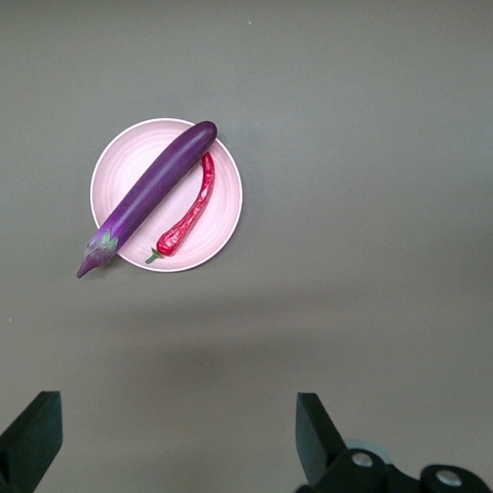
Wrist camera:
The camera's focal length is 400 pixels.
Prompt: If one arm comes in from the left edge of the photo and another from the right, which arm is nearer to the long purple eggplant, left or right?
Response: Left

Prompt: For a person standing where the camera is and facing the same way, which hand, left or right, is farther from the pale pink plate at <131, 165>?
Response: Right

